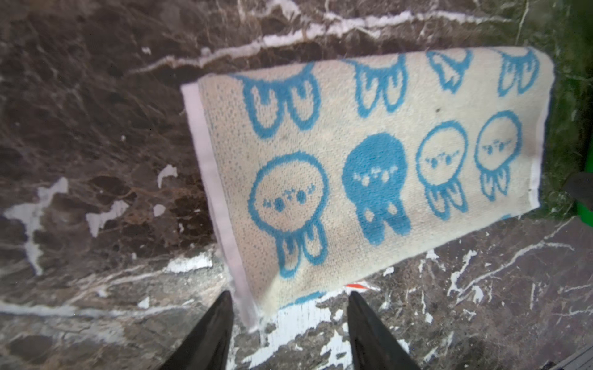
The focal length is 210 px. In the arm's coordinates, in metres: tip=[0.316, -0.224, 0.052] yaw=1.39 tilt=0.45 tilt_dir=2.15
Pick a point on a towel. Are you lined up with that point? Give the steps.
Towel: pixel (361, 158)
Going straight down, the gripper lands at: (276, 283)
Gap right in the image ~ 0.056 m
Gap up in the image ~ 0.059 m
Image right, in the arm's axes = (cos(yaw), sin(yaw)) = (cos(1.39), sin(1.39)) = (0.180, 0.984)
Image up, in the arm's axes = (-sin(yaw), cos(yaw)) = (-0.984, 0.180)
Move = gap right * image right + gap up * image up = 0.056 * (0.180, 0.984) + 0.059 * (-0.984, 0.180) = (-0.048, 0.066) m
Goal = tip + move = (0.316, -0.224) + (-0.048, 0.066) = (0.268, -0.158) m
Distance to move = sqrt((-0.048)**2 + 0.066**2) = 0.082 m
Lined up (within 0.02 m)? 0.082 >= 0.02, so no
